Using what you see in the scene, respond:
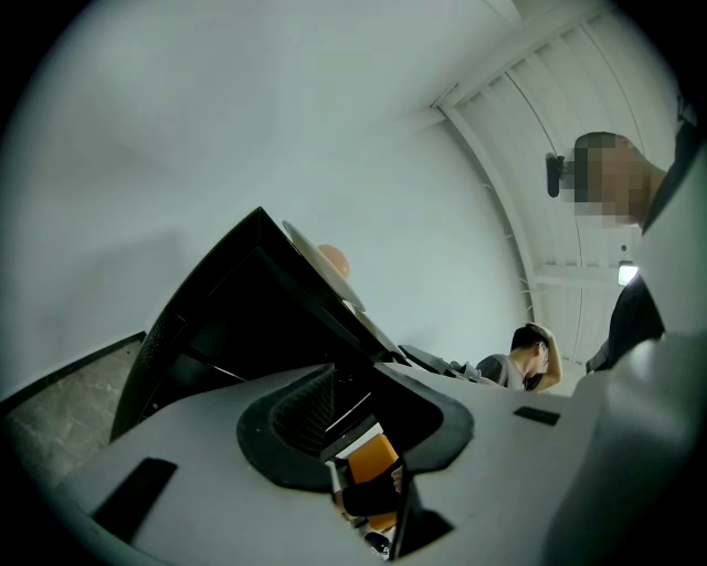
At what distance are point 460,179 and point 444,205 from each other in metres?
0.36

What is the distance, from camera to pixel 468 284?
1167mm

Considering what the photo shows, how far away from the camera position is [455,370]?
235mm

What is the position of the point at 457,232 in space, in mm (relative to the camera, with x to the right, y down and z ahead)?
(772, -368, 1111)

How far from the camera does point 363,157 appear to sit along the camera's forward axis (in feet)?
2.79

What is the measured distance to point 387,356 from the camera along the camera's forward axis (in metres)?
0.31

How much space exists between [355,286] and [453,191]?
1.06 meters

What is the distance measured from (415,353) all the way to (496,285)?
5.298 ft

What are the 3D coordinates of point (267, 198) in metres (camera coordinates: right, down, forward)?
(-0.414, -0.396, 0.693)

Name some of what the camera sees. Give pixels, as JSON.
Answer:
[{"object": "egg", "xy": [336, 261]}]

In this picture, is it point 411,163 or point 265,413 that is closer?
point 265,413

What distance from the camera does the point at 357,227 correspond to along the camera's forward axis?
888 mm

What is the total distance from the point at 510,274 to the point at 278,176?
217.9 cm

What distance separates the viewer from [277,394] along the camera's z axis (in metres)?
0.08

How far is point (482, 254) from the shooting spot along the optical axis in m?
1.21

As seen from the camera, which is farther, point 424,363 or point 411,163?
point 411,163

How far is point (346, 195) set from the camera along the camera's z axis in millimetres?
848
